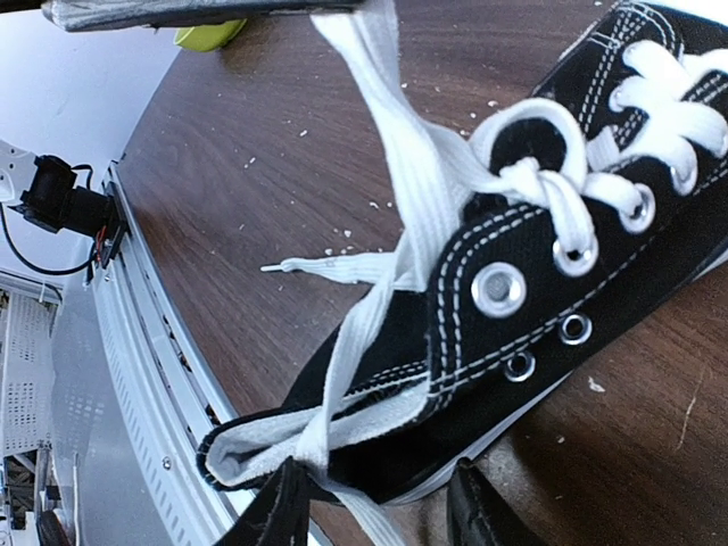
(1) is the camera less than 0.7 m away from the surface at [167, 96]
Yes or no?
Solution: Yes.
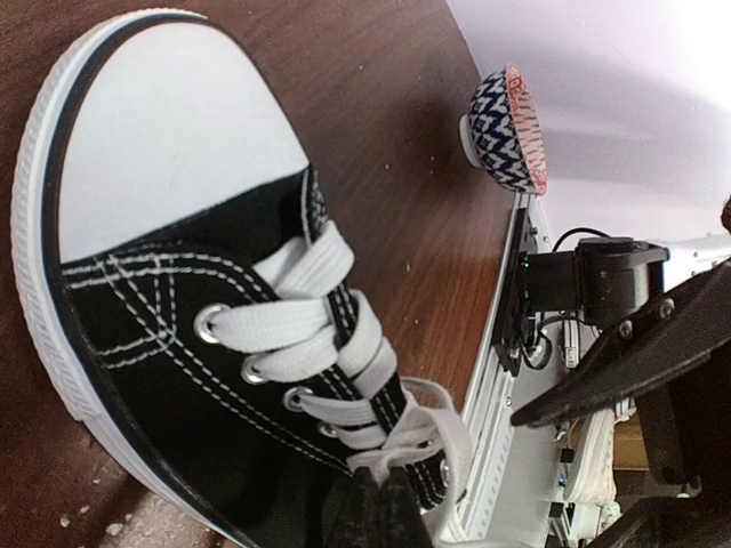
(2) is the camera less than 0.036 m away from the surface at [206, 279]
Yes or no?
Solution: No.
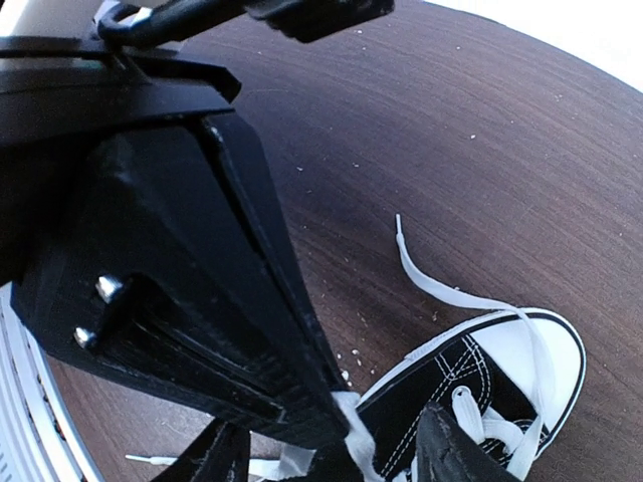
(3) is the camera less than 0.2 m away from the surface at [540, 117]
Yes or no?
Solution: No.
